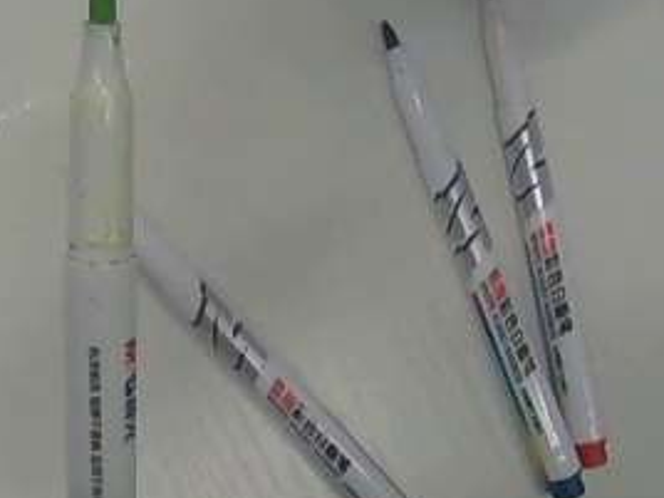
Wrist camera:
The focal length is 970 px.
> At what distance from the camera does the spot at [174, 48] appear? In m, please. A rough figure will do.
0.23 metres
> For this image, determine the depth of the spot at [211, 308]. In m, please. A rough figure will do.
0.23 metres
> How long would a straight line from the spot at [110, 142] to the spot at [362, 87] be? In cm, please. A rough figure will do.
14 centimetres
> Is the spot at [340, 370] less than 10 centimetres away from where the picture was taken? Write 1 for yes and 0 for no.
0
